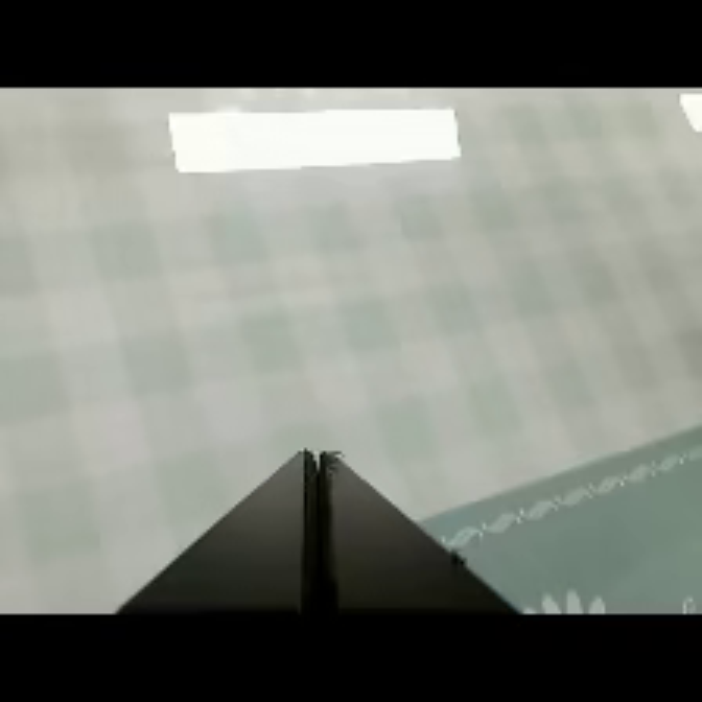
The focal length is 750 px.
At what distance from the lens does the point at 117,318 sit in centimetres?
46.3

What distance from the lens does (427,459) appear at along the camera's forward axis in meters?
0.510

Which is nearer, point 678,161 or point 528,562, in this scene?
point 528,562

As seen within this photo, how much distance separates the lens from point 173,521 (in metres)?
0.431

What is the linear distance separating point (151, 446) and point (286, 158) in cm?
24.2

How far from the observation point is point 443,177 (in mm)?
611

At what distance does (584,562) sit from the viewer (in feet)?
1.728

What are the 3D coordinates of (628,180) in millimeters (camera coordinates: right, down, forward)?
(280, -170, 699)

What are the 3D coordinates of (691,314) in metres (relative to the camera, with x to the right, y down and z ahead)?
(0.321, -0.043, 0.664)

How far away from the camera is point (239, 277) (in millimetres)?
506

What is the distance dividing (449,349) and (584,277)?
0.162 meters

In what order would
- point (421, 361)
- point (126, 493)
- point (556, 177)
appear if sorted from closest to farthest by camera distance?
point (126, 493), point (421, 361), point (556, 177)

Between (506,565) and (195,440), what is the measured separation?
0.222 m

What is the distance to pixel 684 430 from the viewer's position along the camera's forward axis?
0.614 m

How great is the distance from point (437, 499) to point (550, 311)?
19.6 cm

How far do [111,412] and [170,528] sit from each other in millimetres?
76

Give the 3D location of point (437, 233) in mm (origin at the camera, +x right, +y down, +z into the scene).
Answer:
(86, -101, 587)

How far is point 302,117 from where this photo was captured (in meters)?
0.576

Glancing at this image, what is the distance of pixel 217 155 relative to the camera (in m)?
0.534

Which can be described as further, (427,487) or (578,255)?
(578,255)

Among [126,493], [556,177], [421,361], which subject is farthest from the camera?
[556,177]

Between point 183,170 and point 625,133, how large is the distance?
0.444 m

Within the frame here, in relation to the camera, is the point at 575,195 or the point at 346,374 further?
the point at 575,195
